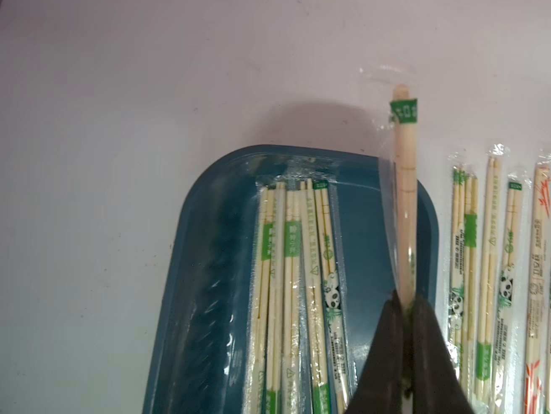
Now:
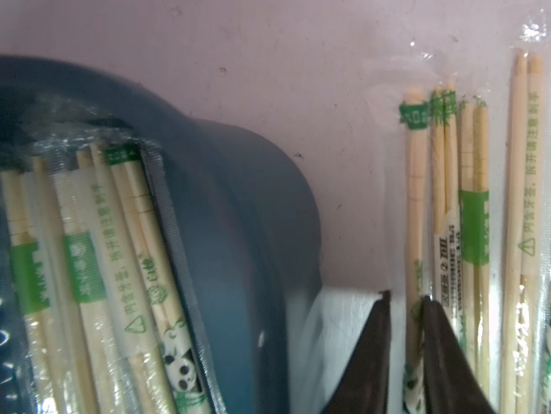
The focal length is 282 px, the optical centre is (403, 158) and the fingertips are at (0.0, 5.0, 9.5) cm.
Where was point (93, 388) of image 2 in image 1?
[284, 304]
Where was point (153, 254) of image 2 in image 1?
[328, 234]
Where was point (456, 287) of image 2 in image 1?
[462, 259]
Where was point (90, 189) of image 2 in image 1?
[305, 200]
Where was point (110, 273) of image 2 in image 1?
[307, 242]
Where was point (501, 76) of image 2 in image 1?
[483, 166]
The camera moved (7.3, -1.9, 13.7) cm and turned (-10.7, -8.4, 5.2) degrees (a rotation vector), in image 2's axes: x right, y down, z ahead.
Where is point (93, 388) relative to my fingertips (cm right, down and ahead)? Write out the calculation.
Same point in image 1: (284, 304)
Lens distortion: small
Without the rotation = (284, 304) rotated by (10.7, 8.4, -5.2) degrees = (347, 245)
Disparity in x = 347 − 93 = 254 px
Pixels from centre = 347 − 403 = -56 px
Depth = (focal length × move right − pixels from centre × move ahead) ÷ disparity = (282 × 7.3 − (-56) × 13.7) ÷ 254 = (2058.6 − (-767.2)) ÷ 254 = 2825.8 ÷ 254 = 11.1 cm
Right of the camera ≈ -12.2 cm
Down from the camera ≈ 8.5 cm
Offset = (right, down, depth) − fingertips = (-12.2, 8.5, 11.1) − (0.0, 5.0, 9.5) = (-12.2, 3.5, 1.6) cm
Would the fingertips close on that exact spot? no
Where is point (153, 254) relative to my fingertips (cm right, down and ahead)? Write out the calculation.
Same point in image 1: (328, 234)
Lens distortion: small
Without the rotation = (328, 234) rotated by (10.7, 8.4, -5.2) degrees = (377, 183)
Disparity in x = 377 − 153 = 224 px
Pixels from centre = 377 − 403 = -26 px
Depth = (focal length × move right − pixels from centre × move ahead) ÷ disparity = (282 × 7.3 − (-26) × 13.7) ÷ 224 = (2058.6 − (-356.2)) ÷ 224 = 2414.8 ÷ 224 = 10.8 cm
Right of the camera ≈ -9.6 cm
Down from the camera ≈ 3.5 cm
Offset = (right, down, depth) − fingertips = (-9.6, 3.5, 10.8) − (0.0, 5.0, 9.5) = (-9.6, -1.5, 1.3) cm
Would the fingertips close on that exact spot? no
